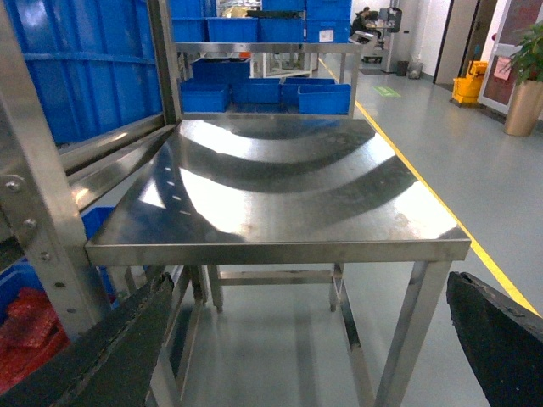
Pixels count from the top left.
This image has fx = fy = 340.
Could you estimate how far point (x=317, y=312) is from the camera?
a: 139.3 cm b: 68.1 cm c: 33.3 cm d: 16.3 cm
a
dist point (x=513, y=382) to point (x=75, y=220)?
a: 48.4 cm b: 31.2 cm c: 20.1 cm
a
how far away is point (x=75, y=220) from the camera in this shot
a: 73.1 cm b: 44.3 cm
b
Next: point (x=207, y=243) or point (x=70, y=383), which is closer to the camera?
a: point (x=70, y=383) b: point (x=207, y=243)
a
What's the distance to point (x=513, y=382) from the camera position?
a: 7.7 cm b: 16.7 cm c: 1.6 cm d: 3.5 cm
a
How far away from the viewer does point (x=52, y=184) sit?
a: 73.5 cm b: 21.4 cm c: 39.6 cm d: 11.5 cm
c
